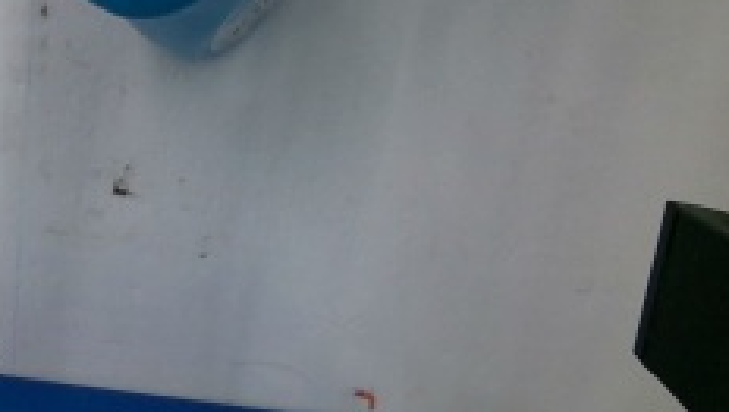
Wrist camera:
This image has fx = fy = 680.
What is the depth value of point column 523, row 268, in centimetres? Around 29.9 cm.
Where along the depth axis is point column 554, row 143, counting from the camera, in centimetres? It's roughly 29.3 cm from the lens.
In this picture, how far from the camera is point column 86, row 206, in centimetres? 26.4 cm or so.
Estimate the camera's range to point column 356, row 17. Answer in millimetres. That's 272 mm.
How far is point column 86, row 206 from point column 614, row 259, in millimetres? Roughly 221 mm.
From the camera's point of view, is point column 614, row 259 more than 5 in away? yep
